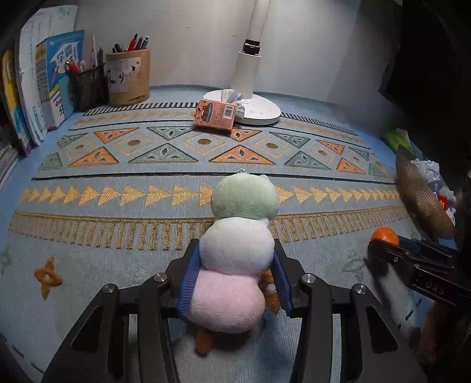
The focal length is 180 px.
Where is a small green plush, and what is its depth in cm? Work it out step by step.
Location: (244, 194)
Endpoints: (211, 194), (278, 196)
Size in the image = √((278 − 211)² + (196 − 194)²) = 67 px
Real size ≈ 4.7 cm
Depth = focal length × real size / size in the image = 180 × 4.7 / 67 = 12.6 cm
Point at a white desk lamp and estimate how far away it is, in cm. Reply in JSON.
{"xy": [260, 110], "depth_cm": 31.1}
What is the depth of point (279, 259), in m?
0.096
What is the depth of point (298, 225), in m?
0.173
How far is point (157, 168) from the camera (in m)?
0.192
